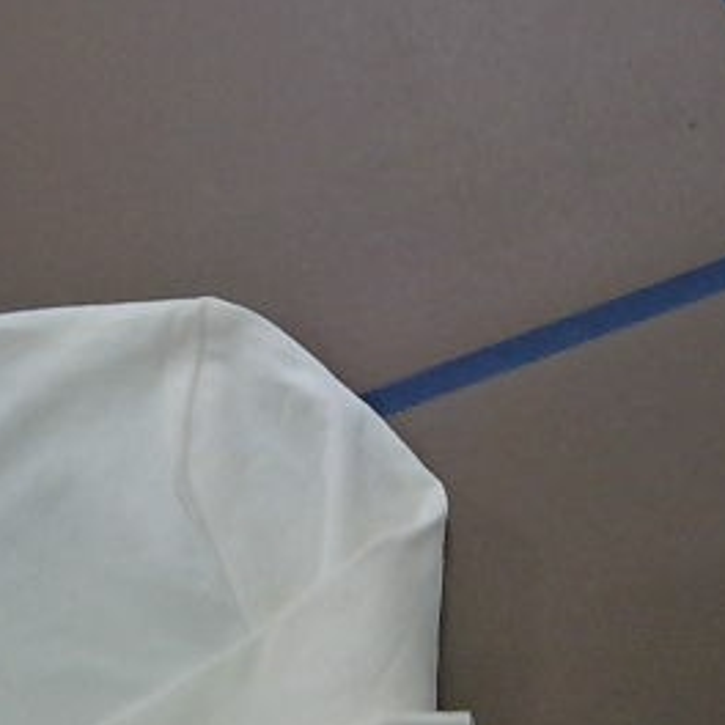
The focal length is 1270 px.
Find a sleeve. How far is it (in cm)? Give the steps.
Pixel: (303, 487)
Endpoints: (205, 300), (353, 566)
Size in the image = √((353 - 205)² + (566 - 300)²) = 304 px
Physical size ≈ 10.0 cm
Distance from the camera = focal length · physical size / size in the image = 1270 · 10.0 / 304 = 41.8 cm
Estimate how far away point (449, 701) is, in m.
0.375
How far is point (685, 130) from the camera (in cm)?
42.3
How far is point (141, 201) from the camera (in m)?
0.437
